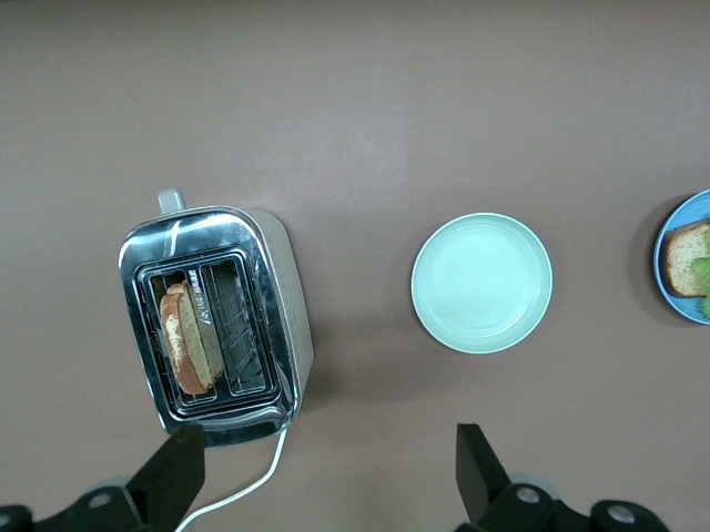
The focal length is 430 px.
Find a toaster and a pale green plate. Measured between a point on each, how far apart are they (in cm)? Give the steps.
Toaster: pixel (230, 252), depth ~ 42.5 cm
Pale green plate: pixel (482, 276), depth ~ 61.1 cm
Difference across the image ~ 30.4 cm
Depth difference = 61.1 - 42.5 = 18.6 cm
Distance = sqrt(difference across the image**2 + depth difference**2) = sqrt(30.4**2 + 18.6**2) = 35.6 cm
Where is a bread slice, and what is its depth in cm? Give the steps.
Pixel: (683, 244)
Opposite edges: (685, 225), (685, 296)
Size in pixels = 296 - 225 = 71 px
Physical size ~ 10.0 cm
Distance = focal length * physical size / size in pixels = 430 * 10.0 / 71 = 60.6 cm
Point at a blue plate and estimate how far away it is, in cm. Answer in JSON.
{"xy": [693, 210], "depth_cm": 59.8}
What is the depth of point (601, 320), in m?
0.628
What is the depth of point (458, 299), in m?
0.614
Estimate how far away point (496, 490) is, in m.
0.112
